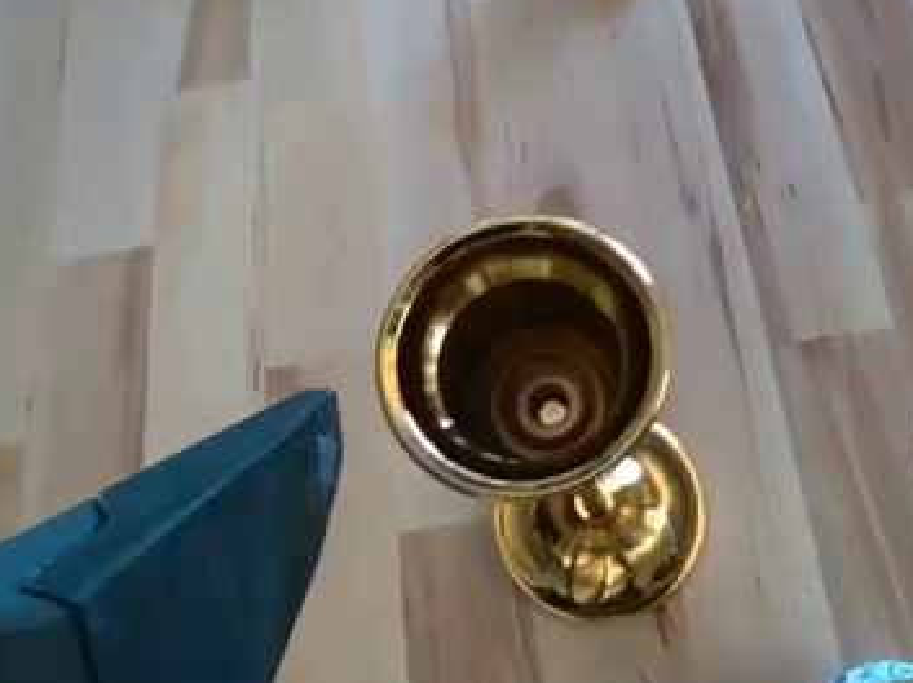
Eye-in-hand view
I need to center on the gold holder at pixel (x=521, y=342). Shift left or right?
Left, that's it.

